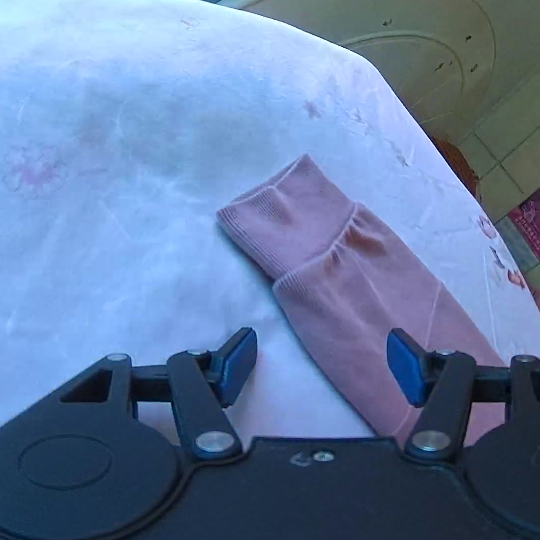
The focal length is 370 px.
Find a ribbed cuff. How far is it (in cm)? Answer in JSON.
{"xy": [285, 221], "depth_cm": 20.8}
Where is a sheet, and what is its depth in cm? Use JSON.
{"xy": [105, 114], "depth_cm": 14.6}
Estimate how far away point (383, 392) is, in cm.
18.2
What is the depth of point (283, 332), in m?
0.172
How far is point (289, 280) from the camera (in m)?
0.183
